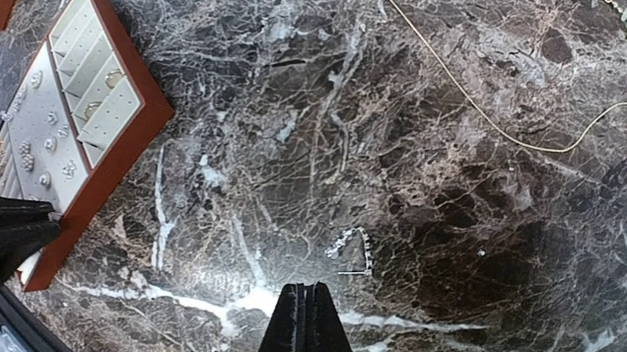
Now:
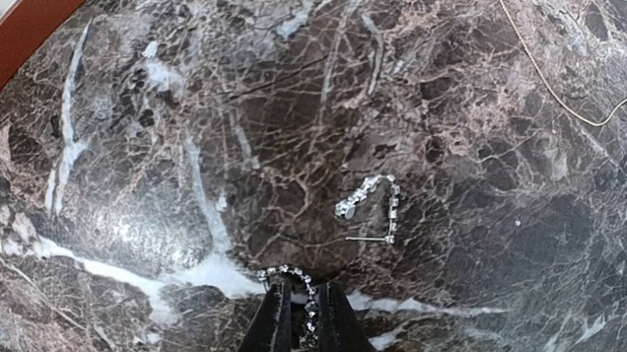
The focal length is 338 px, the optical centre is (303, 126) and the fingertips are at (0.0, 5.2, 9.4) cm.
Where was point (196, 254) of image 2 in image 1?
[246, 288]
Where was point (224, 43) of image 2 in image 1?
[246, 151]
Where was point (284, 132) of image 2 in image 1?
[290, 205]
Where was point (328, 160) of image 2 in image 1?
[319, 220]
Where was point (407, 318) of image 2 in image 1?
[393, 331]
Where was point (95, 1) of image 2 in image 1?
[164, 130]
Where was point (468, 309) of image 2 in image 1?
[446, 325]
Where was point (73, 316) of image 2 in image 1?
[172, 336]
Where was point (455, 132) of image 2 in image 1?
[412, 188]
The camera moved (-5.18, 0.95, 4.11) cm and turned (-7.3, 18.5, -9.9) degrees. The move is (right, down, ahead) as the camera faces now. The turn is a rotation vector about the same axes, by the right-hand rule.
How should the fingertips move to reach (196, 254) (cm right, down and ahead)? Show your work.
Match in image 1: (246, 288)
Lens distortion: large, but it has little effect on this depth
Corrected for the turn = (246, 288) rotated by (7.3, -18.5, 9.9) degrees = (103, 232)
Parallax in x = 103 - 196 = -93 px
Pixels from centre = 103 - 303 = -200 px
Depth = (focal length * move right - pixels from centre * move ahead) / parallax = (338 * (-5.18) - (-200) * 4.11) / (-93) = (-1750.84 - (-822)) / (-93) = -928.84 / (-93) = 10.0 cm
Right of the camera ≈ -3.4 cm
Down from the camera ≈ 4.1 cm
From the fingertips = (right, down, depth) - fingertips = (-3.4, 4.1, 10.0) - (0.0, 5.2, 9.4) = (-3.4, -1.1, 0.6) cm
Would the fingertips close on that exact spot? maybe
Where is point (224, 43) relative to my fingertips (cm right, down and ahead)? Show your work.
Match in image 1: (246, 151)
Lens distortion: small
Corrected for the turn = (246, 151) rotated by (7.3, -18.5, 9.9) degrees = (123, 86)
Parallax in x = 123 - 224 = -101 px
Pixels from centre = 123 - 303 = -180 px
Depth = (focal length * move right - pixels from centre * move ahead) / parallax = (338 * (-5.18) - (-180) * 4.11) / (-101) = (-1750.84 - (-739.8)) / (-101) = -1011.04 / (-101) = 10.0 cm
Right of the camera = (x - centre x) * depth / focal length = (224 - 303) * 10.0 / 338 = -2.3 cm
Down from the camera = (y - centre y) * depth / focal length = (43 - 126) * 10.0 / 338 = -2.5 cm
From the fingertips = (right, down, depth) - fingertips = (-2.3, -2.5, 10.0) - (0.0, 5.2, 9.4) = (-2.3, -7.7, 0.6) cm
Would the fingertips close on that exact spot? no
